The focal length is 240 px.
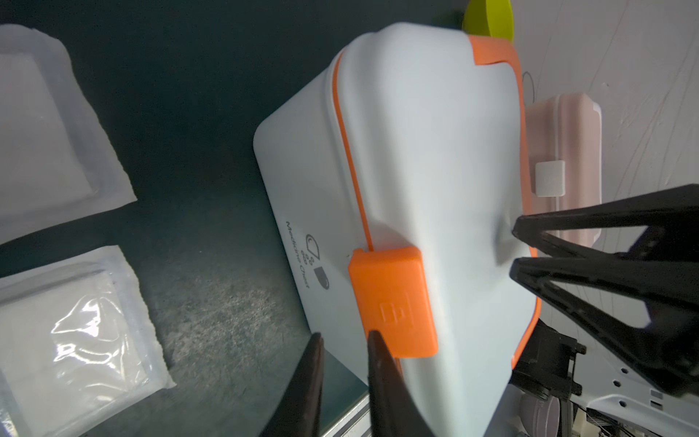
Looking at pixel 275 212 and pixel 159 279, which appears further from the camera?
pixel 275 212

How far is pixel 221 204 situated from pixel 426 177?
6.27 inches

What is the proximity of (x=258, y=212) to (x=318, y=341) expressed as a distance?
0.477 feet

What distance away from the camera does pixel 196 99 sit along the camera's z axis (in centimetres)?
18.1

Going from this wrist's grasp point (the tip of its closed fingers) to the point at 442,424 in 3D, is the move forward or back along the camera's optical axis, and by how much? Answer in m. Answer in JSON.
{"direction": "forward", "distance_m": 0.028}

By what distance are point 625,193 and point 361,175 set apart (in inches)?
25.25

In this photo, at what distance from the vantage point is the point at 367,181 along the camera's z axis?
107 millimetres

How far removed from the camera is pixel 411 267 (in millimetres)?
100

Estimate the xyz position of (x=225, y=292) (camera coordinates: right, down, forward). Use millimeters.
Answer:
(-96, 60, 196)

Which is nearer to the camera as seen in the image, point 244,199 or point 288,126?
point 288,126

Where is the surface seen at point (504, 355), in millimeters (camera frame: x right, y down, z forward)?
(100, 84, 153)

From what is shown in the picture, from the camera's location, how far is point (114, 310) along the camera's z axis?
15.2 centimetres

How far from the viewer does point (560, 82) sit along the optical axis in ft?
1.66

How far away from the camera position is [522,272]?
14.6 centimetres

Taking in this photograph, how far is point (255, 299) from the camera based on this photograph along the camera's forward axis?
211 mm

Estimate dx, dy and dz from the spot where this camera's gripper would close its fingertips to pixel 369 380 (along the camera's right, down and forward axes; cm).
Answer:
(0.7, -0.1, -1.8)

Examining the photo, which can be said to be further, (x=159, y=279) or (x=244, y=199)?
(x=244, y=199)

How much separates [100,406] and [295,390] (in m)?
0.17

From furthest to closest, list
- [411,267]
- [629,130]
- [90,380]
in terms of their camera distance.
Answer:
[629,130] → [90,380] → [411,267]

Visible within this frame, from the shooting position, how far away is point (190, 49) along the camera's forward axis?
17.8 centimetres

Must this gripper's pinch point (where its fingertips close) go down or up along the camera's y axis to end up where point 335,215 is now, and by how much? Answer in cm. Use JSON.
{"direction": "up", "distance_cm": 4.9}

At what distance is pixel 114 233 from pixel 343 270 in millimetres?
146

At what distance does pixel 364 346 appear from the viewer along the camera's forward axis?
0.494 feet

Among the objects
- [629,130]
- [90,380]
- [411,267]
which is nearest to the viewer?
[411,267]

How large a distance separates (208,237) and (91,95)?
105 mm

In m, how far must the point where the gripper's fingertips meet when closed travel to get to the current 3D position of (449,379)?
0.06

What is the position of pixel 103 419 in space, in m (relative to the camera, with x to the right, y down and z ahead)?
(-0.151, 0.120, 0.152)
